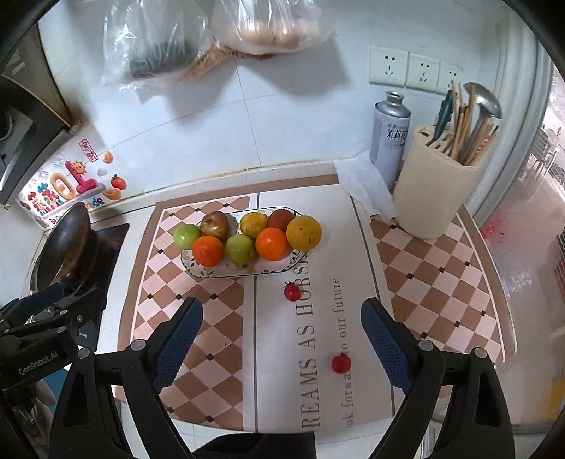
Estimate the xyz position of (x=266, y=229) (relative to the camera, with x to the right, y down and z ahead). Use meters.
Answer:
(-0.026, -0.019, 0.397)

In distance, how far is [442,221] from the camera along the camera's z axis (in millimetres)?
353

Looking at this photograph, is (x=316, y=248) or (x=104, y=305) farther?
(x=316, y=248)

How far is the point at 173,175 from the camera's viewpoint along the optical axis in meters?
0.533

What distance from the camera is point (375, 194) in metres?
0.453

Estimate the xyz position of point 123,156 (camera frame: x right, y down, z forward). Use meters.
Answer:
(-0.430, -0.226, 0.451)

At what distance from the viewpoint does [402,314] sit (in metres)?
0.333

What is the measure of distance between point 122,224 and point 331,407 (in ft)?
2.453

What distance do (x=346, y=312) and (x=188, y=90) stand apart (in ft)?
1.751

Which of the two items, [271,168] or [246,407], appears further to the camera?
[271,168]

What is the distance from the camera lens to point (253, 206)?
52.8 centimetres

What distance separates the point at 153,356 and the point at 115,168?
64.7 centimetres

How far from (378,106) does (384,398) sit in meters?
0.539

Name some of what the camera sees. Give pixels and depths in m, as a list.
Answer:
- spray can (390, 136): 0.369 m
- white cloth (365, 188): 0.472 m
- white patterned dish (272, 270): 0.391 m
- small red tomato (292, 292): 0.368 m
- utensil holder (436, 191): 0.307 m

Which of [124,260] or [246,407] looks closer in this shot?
[246,407]

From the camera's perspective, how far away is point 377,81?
0.338 meters

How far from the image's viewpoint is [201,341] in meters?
0.356

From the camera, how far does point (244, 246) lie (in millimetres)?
398
